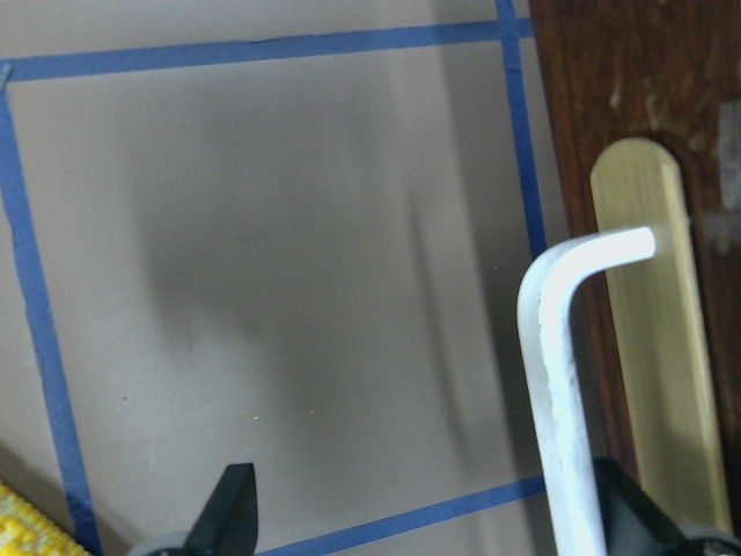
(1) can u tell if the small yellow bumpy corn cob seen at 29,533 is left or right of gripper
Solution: The answer is left.
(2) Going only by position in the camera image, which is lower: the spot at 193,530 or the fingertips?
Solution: The spot at 193,530 is lower in the camera image.
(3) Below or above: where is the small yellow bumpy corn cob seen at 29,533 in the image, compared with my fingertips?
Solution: The small yellow bumpy corn cob seen at 29,533 appears below the fingertips in the image.
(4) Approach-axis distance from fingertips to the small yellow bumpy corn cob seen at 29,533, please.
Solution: I'd say 2.3 inches.
